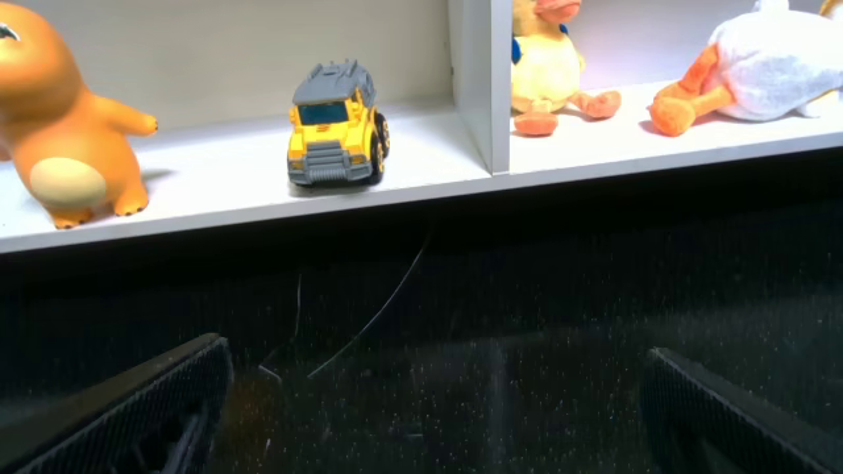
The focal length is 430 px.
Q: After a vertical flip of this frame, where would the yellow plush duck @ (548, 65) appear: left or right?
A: right
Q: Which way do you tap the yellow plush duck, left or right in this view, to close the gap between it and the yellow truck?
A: left
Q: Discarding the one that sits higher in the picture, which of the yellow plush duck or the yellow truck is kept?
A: the yellow truck
